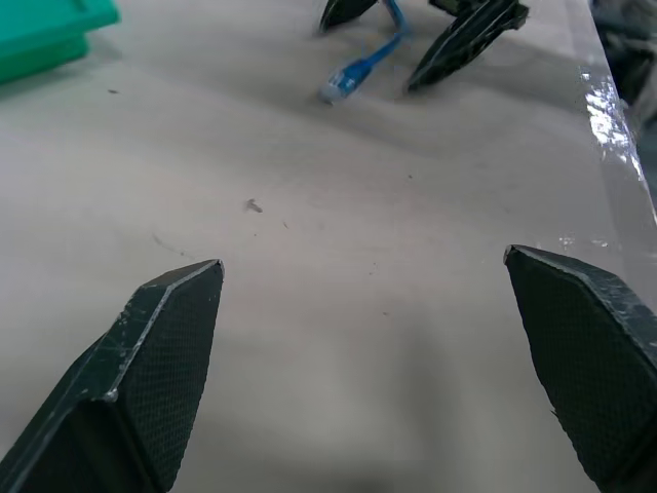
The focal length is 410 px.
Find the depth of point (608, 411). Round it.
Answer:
6 centimeters, roughly.
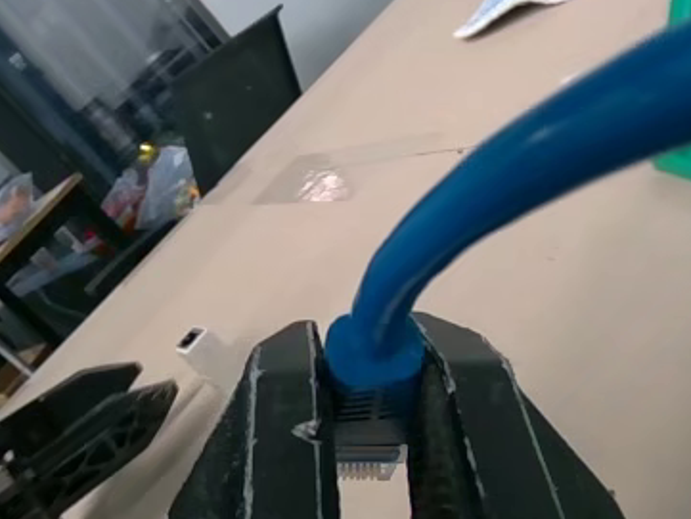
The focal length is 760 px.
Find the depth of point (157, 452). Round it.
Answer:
36 centimeters, roughly.
